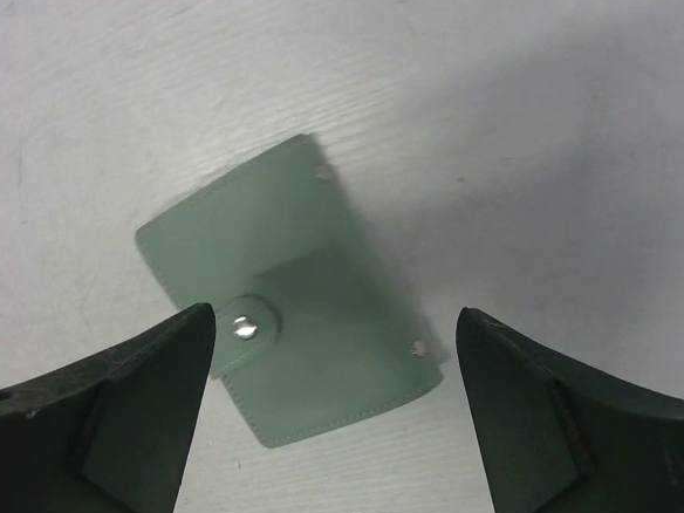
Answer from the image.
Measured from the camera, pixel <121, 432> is 0.085 metres away.
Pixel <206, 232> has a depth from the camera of 0.183 metres.
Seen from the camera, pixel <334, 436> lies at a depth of 0.198 metres.
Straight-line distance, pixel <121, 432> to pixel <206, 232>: 0.108 metres.
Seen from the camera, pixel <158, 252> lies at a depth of 0.189 metres.
